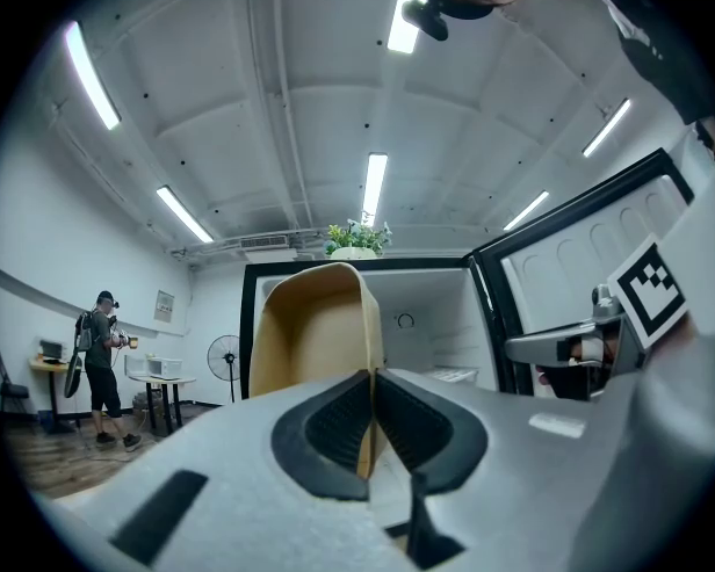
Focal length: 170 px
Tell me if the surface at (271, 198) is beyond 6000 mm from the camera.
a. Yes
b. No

b.

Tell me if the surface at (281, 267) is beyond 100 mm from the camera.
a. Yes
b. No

a.

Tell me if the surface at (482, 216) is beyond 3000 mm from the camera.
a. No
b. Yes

b.

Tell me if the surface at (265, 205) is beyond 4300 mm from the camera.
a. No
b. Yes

a.

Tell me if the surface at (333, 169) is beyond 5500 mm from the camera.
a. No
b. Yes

a.

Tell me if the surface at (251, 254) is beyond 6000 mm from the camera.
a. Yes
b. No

b.

